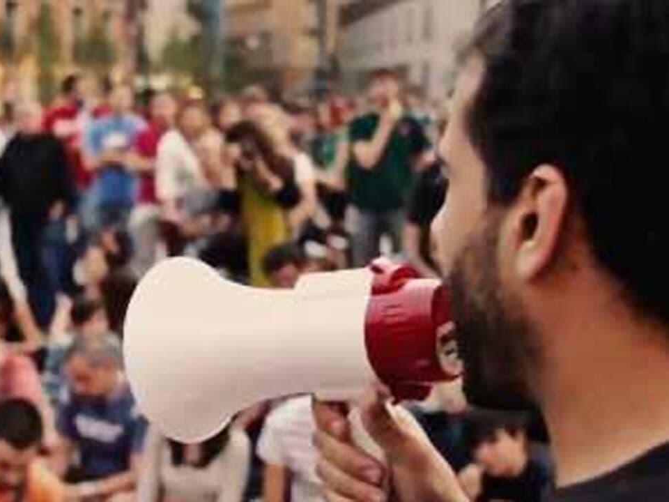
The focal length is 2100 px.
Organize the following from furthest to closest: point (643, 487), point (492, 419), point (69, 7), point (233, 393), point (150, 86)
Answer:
point (69, 7) > point (150, 86) > point (492, 419) > point (233, 393) > point (643, 487)

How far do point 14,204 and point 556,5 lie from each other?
9887 mm

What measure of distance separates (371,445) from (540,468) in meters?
3.63

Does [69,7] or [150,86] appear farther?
[69,7]

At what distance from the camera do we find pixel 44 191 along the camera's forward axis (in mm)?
11013

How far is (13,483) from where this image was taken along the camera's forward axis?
560 cm

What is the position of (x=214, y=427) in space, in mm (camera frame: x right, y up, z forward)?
(-115, -170, 2032)

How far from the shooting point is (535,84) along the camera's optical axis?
4.30ft

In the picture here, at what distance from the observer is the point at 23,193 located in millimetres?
10973

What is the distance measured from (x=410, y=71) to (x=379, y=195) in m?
8.57

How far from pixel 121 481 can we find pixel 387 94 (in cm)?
472

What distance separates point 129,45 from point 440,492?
42.3 metres

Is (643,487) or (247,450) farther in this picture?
(247,450)

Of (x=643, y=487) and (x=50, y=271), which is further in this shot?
(x=50, y=271)

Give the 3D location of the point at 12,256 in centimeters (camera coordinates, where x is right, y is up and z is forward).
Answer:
(-171, -3, 1117)

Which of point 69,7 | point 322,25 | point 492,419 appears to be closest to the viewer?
point 492,419

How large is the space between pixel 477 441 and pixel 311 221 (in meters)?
4.36

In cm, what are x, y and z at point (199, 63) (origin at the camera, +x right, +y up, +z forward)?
(-238, 332, 3716)

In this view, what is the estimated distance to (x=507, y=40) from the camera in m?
1.35

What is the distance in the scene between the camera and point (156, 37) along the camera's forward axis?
42459mm

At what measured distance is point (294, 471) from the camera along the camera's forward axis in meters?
5.37

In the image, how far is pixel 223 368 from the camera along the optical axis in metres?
1.92

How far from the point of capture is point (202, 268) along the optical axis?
2044 mm
